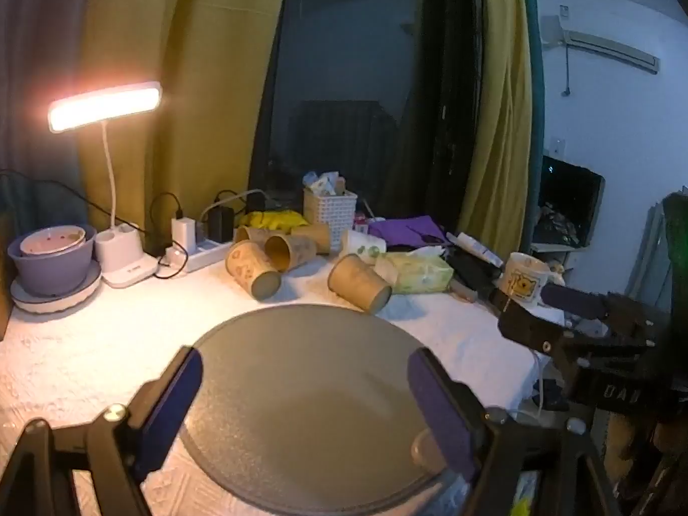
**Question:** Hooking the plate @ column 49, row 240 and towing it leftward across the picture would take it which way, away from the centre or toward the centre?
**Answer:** Away from the centre

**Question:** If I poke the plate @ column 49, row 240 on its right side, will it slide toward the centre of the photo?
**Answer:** No

